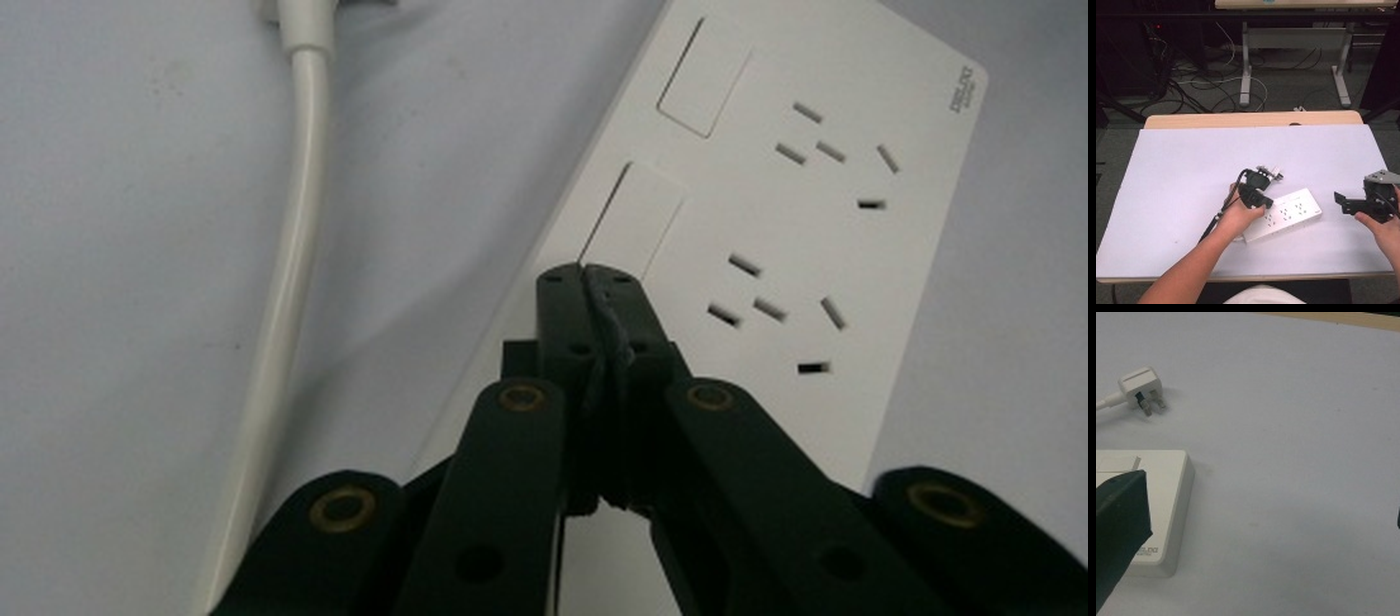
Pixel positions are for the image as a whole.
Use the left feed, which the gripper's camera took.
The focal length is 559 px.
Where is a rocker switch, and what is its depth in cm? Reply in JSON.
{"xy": [630, 216], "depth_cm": 12.0}
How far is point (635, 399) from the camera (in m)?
0.077
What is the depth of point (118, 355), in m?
0.116
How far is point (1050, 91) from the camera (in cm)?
18.6
